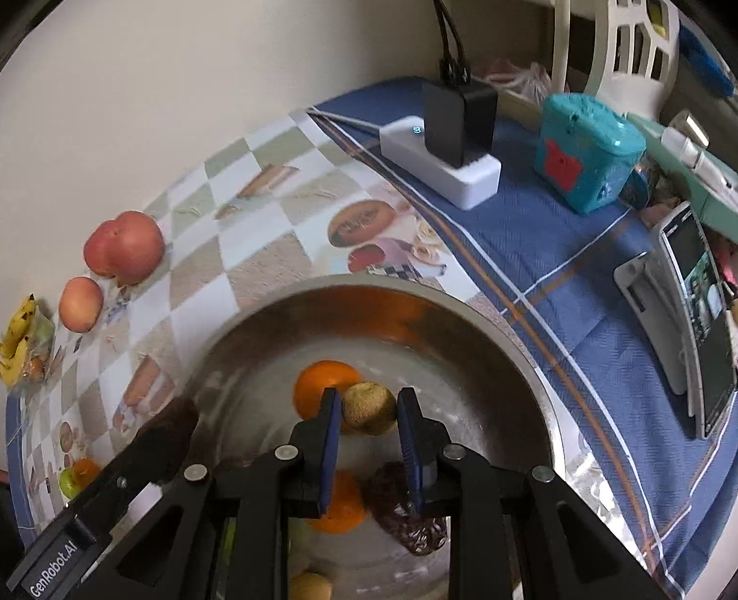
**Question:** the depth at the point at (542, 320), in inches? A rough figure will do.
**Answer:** The camera is 6 inches from the point at (542, 320).

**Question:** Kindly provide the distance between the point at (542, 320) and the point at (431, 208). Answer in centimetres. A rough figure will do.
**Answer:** Looks like 11 centimetres.

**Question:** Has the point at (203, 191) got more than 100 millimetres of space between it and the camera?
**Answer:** Yep

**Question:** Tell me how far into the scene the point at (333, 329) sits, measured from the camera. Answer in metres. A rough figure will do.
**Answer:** It's roughly 0.18 metres from the lens.

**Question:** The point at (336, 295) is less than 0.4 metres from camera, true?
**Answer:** Yep

